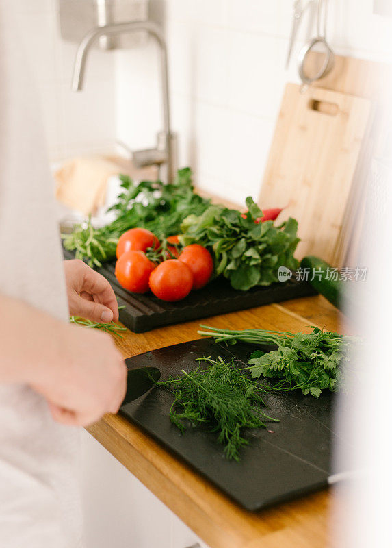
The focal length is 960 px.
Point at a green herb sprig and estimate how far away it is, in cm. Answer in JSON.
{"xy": [295, 357], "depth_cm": 122.5}
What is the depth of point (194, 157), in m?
2.02
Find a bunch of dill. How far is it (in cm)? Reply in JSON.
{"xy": [217, 403], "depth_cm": 116.2}
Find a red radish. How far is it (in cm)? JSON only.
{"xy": [267, 214], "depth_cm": 154.5}
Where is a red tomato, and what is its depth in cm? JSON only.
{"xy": [198, 264], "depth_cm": 145.1}
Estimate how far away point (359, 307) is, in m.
1.40
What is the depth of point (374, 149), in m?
1.53
